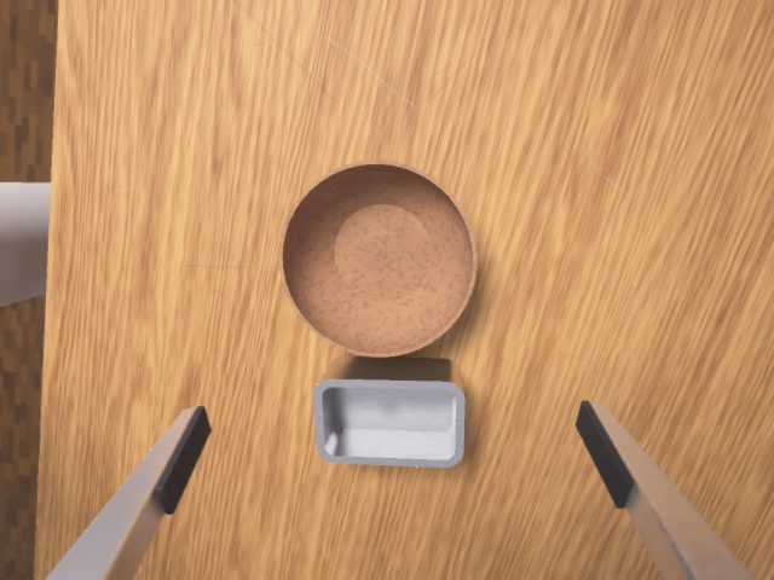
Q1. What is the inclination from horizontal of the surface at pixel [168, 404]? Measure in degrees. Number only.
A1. 0

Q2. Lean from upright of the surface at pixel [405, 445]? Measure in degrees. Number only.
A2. 0

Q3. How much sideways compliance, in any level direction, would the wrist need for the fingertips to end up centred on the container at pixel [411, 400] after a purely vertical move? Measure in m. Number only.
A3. 0.07

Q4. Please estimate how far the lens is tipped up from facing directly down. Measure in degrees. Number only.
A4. 14

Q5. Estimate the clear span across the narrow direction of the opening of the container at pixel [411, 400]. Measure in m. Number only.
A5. 0.04

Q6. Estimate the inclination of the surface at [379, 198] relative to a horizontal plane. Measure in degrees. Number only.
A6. 38

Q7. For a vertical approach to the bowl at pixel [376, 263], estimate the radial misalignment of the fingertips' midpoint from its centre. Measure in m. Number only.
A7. 0.03

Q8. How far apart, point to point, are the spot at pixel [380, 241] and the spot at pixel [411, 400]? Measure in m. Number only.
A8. 0.10

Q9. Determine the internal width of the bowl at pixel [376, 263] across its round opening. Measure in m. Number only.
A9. 0.10

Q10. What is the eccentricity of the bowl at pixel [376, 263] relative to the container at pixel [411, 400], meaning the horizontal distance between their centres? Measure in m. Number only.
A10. 0.09

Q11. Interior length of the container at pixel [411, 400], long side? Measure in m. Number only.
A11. 0.07

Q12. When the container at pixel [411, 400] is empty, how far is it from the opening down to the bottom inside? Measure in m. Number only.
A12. 0.03

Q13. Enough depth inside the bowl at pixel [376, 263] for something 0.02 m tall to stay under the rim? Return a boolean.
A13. True

